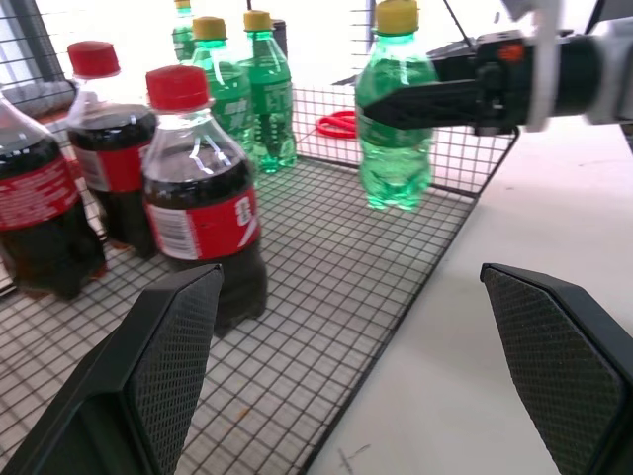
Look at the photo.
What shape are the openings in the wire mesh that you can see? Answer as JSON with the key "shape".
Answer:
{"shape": "square"}
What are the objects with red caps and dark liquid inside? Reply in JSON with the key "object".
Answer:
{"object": "cola bottles"}
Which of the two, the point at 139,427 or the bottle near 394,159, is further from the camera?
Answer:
The bottle near 394,159.
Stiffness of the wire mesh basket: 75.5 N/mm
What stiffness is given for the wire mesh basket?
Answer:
The wire mesh basket's stiffness is given as 75.5 N/mm.
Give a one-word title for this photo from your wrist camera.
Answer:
Bottles
